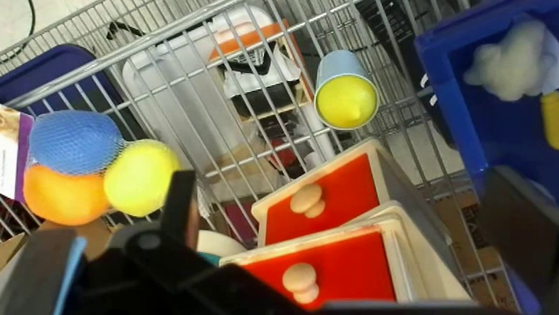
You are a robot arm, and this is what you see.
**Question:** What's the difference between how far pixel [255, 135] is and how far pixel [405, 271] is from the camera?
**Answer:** 22.8 inches.

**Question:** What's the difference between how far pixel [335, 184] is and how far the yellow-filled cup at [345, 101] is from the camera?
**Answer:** 3.4 inches.

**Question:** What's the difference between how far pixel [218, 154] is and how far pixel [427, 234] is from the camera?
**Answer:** 22.0 inches.

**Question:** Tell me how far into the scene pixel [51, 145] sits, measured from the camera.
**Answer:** 17.8 inches.

